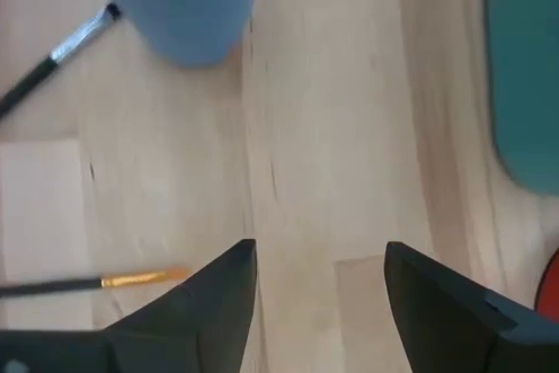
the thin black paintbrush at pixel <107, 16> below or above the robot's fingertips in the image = above
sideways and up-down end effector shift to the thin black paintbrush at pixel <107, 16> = left by 11.6 cm, up by 8.4 cm
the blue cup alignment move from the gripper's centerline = left by 5.5 cm, up by 7.2 cm
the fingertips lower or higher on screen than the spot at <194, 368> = higher
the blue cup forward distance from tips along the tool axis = 8.4 cm
